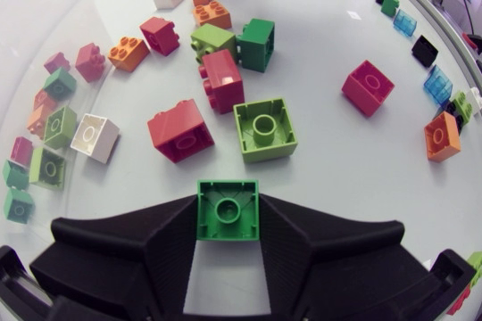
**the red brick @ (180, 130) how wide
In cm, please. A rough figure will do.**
3 cm.

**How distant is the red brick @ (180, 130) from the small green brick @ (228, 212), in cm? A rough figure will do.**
5 cm.

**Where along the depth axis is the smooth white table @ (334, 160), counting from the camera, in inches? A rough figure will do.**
5 in.

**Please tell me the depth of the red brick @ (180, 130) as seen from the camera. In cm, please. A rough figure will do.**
11 cm.

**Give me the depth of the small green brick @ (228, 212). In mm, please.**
101 mm.

